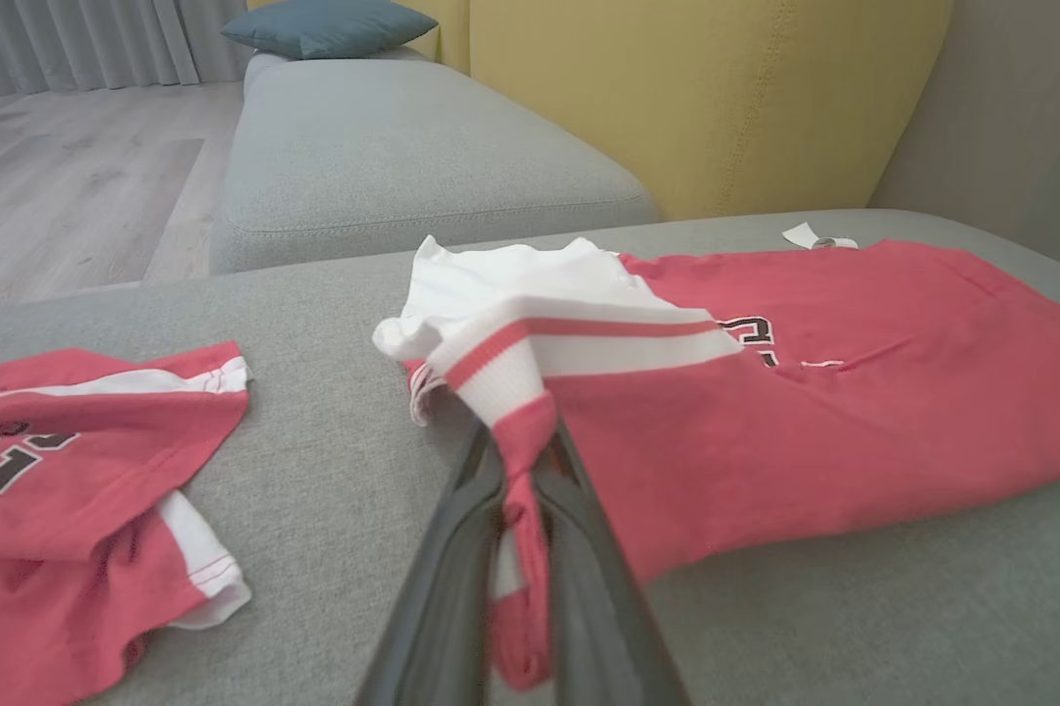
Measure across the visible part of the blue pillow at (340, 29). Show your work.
Real span ≈ 62.5 cm
Opposite edges: (222, 29), (429, 29)
Apparent span = 429 - 222 = 207 px
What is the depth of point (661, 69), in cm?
64.7
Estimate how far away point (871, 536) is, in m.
0.187
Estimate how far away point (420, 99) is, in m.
0.858
